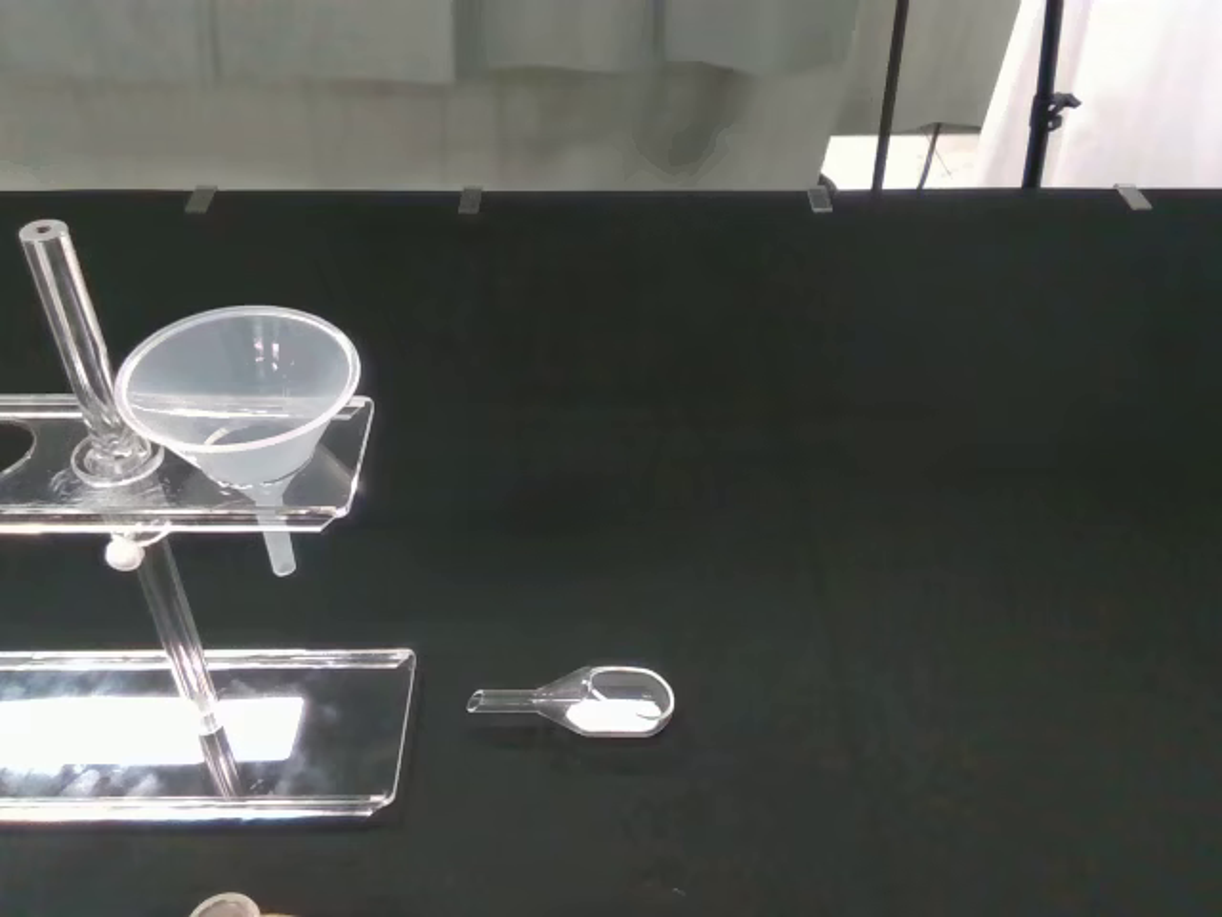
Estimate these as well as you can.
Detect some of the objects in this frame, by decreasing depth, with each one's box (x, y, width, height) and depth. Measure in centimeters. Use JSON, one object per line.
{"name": "black tripod stand", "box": [873, 0, 208, 193], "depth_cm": 129.7}
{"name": "clear plastic scoop", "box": [468, 667, 206, 70], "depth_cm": 60.4}
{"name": "clear plastic funnel", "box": [115, 306, 244, 269], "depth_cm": 49.1}
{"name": "clear acrylic funnel stand", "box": [0, 220, 414, 603], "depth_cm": 48.8}

